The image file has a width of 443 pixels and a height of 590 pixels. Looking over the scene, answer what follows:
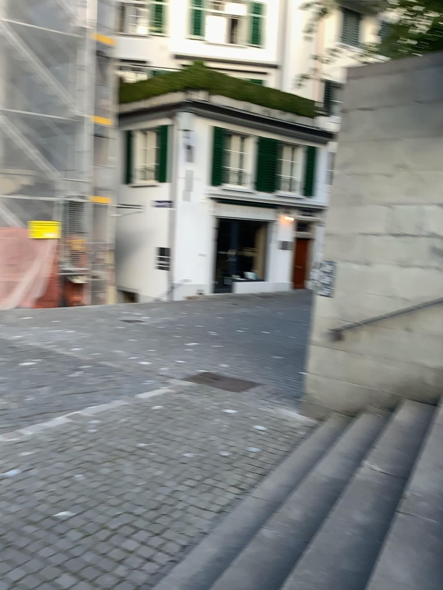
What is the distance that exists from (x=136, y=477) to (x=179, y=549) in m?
0.98

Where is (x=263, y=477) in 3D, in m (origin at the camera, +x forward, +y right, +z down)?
(3.68, 0.30, 1.30)

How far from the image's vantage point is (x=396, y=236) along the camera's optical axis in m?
4.70

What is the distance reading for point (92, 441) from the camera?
4.37 m

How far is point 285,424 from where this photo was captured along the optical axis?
4894 millimetres

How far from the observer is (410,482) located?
2797 mm

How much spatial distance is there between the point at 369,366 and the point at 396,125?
2.23 m

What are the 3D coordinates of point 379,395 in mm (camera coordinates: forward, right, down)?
(4710, 1440, 916)

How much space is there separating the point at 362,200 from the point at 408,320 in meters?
1.22

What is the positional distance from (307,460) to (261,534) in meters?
1.20

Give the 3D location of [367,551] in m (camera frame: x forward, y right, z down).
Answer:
(2.30, 0.65, 1.14)

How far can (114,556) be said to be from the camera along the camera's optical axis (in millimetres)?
2772

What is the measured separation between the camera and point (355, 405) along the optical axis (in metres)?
4.85

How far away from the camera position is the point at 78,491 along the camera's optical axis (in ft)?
11.4

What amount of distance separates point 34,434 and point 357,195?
3686 millimetres

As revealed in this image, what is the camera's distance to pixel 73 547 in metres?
2.84

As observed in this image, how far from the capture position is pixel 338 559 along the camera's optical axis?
2.25 metres

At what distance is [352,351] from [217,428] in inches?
58.7
